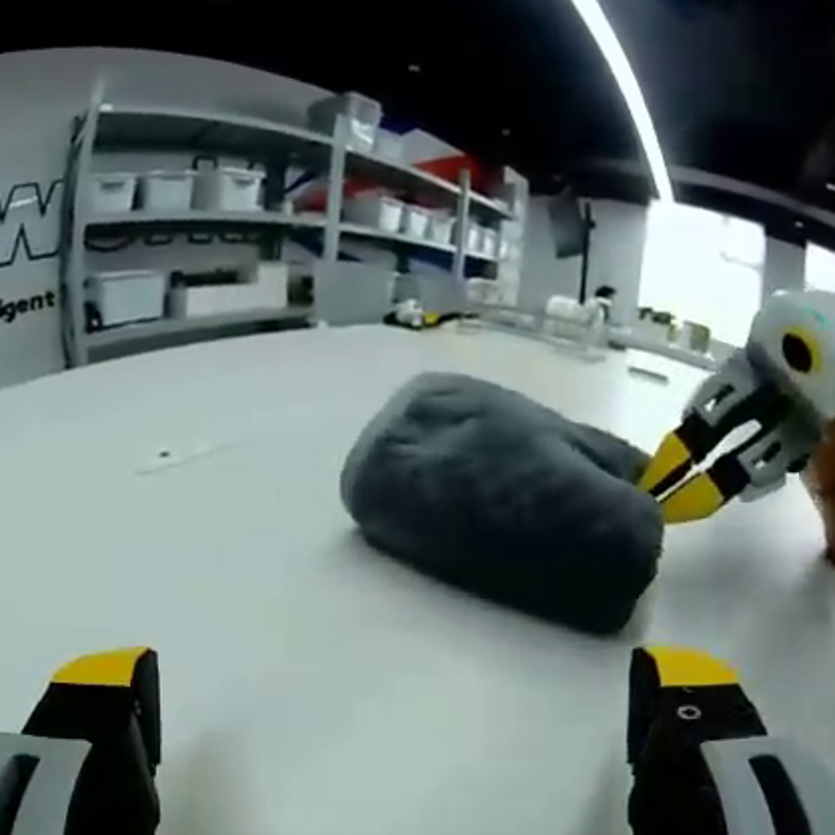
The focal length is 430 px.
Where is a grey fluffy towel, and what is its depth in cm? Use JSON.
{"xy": [505, 499], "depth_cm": 19.7}
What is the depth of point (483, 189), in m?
4.129
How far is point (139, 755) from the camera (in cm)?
6.1
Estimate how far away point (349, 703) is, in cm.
15.0
